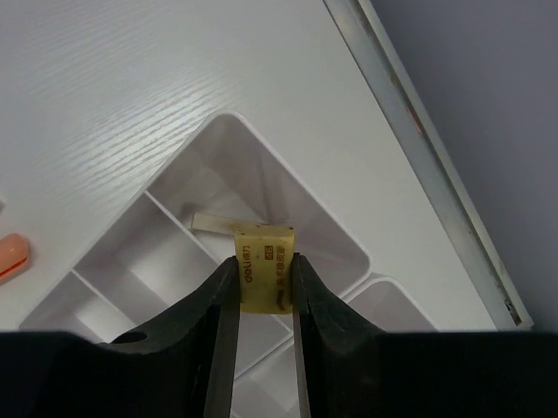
### How far from the camera would you say the point at (550,129) is?
(A) 561 millimetres
(B) 270 millimetres
(B) 270 millimetres

### What distance separates the point at (156,280) from the camera?
(A) 268 millimetres
(B) 479 millimetres
(C) 150 millimetres
(A) 268 millimetres

### Camera-to-point at (99,45) range?
(A) 88 millimetres
(B) 263 millimetres
(C) 127 millimetres
(D) 182 millimetres
(B) 263 millimetres

### 500 millimetres: is the point at (555,131) farther than that from the camera?
(A) Yes
(B) No
(B) No

### how far away is the point at (426,57) from the camera in this shot
(A) 221 millimetres
(B) 329 millimetres
(B) 329 millimetres

